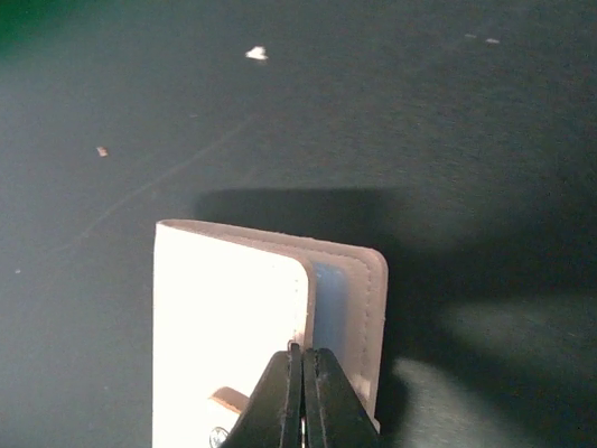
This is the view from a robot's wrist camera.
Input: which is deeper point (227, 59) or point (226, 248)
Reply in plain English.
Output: As for point (227, 59) and point (226, 248), the farther away is point (227, 59).
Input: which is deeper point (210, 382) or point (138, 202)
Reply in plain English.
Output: As for point (210, 382) and point (138, 202), the farther away is point (138, 202).
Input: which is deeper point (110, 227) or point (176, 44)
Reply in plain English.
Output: As for point (110, 227) and point (176, 44), the farther away is point (110, 227).
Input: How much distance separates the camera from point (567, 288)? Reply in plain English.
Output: Measured from the camera, point (567, 288) is 8.5 cm away.
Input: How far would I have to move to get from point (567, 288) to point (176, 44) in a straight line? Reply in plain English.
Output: The segment joining point (567, 288) and point (176, 44) has a length of 14.0 cm.
